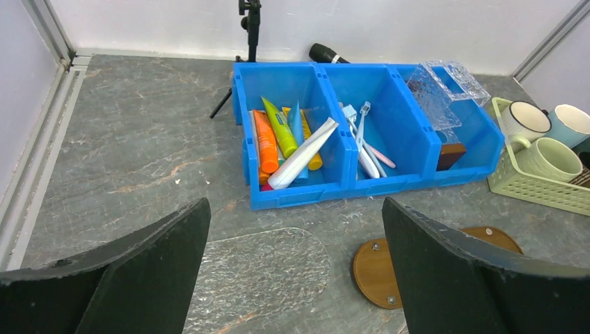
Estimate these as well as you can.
left or right from the gripper to the green tube located at (x=287, y=142) = left
hand lateral shift for the blue bin located at (x=287, y=83) (m) = 0.02 to the left
gripper advance needed to reach the green tube located at (x=287, y=142) (m) = 0.27
